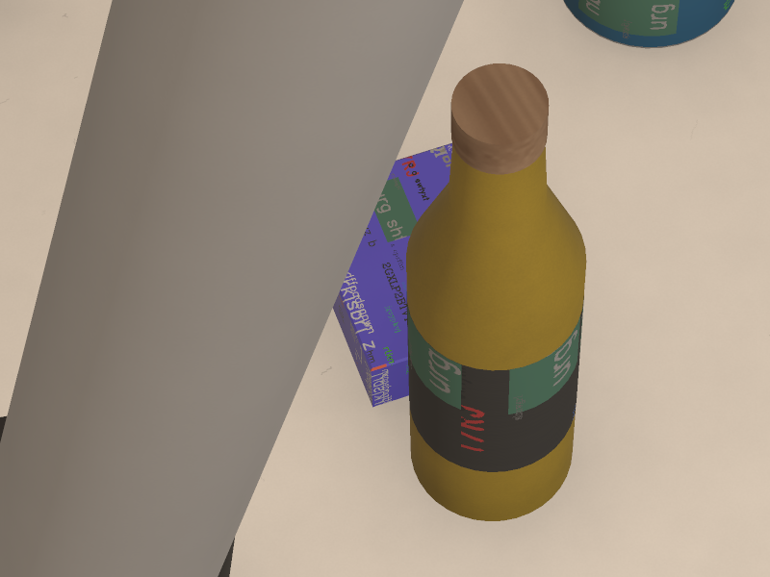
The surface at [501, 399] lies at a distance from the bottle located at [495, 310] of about 0.055 m.
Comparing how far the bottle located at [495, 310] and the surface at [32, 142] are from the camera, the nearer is the bottle located at [495, 310].
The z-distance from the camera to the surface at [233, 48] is 0.658 m.
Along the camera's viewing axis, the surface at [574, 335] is 1.065 m out.
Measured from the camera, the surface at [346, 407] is 1.178 m away.
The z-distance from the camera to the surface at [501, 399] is 1.071 m.
